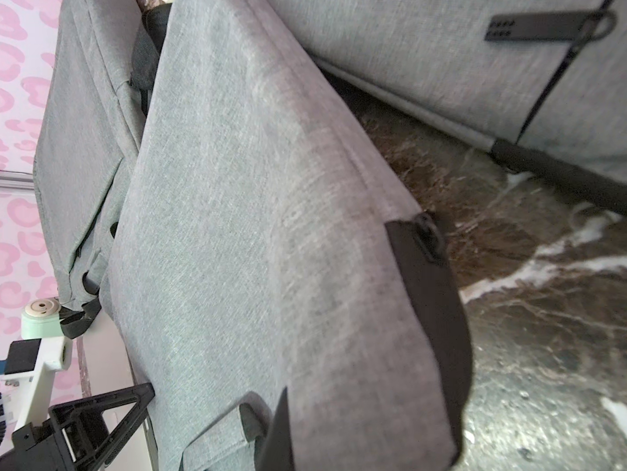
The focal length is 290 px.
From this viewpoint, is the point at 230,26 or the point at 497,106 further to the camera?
the point at 230,26

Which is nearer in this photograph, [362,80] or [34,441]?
[362,80]

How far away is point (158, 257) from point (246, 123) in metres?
0.144

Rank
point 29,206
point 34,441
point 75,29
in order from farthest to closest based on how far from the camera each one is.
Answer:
point 29,206 > point 75,29 > point 34,441

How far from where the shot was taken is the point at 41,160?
538 mm

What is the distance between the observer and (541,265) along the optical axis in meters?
0.132

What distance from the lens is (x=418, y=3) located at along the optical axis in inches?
5.01

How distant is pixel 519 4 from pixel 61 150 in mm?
608

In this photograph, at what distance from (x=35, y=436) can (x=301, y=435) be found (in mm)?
319

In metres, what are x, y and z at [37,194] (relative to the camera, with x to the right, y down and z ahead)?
(-0.553, -0.076, 0.573)

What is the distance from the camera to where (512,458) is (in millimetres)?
140

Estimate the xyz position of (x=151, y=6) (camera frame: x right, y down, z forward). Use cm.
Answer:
(-21.1, -27.7, 37.6)

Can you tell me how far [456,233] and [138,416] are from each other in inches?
12.65

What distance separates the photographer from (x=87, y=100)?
36.5 centimetres

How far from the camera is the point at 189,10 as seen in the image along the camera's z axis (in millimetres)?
177

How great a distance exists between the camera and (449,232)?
0.155 meters

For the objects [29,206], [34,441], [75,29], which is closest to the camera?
[34,441]

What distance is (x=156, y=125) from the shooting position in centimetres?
21.0

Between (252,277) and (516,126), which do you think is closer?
(516,126)

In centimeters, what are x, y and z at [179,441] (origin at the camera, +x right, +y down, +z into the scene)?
(-11.4, 16.3, 24.8)

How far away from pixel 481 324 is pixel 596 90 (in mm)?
99

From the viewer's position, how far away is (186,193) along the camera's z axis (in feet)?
0.643

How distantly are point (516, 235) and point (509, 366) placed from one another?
2.27 inches
